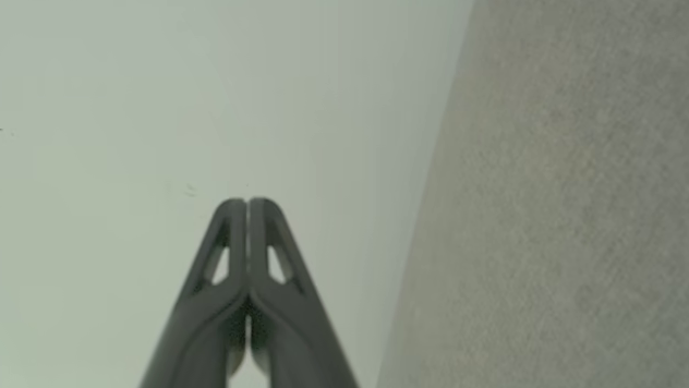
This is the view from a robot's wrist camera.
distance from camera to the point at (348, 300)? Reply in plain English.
The point at (348, 300) is at a depth of 84.3 centimeters.
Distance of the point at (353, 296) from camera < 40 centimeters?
no
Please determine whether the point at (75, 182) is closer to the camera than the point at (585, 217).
no
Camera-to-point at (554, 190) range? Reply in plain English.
From where the picture was taken, the point at (554, 190) is about 25.0 centimeters away.
